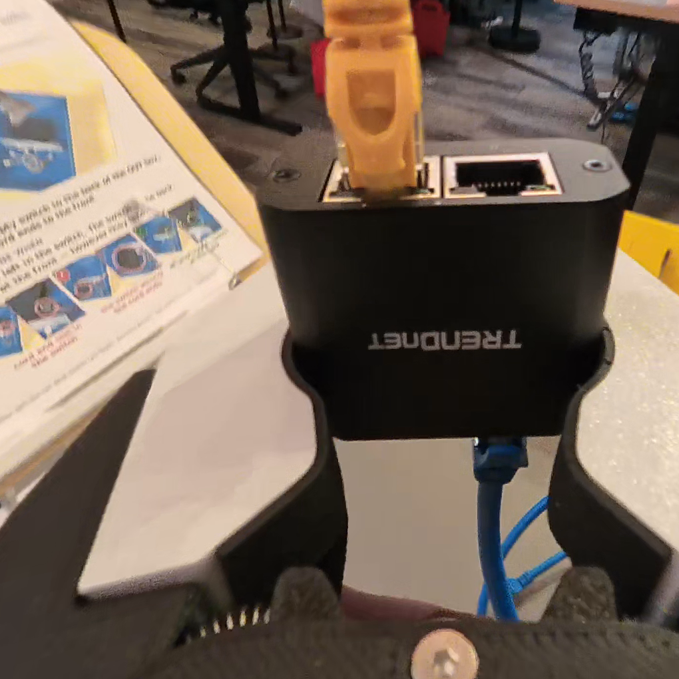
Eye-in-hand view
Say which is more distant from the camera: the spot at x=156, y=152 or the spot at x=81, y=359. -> spot at x=156, y=152
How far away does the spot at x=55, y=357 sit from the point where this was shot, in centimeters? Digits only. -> 36.1
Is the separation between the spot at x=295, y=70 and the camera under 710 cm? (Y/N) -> Y
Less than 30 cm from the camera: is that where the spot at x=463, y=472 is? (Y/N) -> N
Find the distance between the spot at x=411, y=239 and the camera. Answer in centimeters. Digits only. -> 7.7
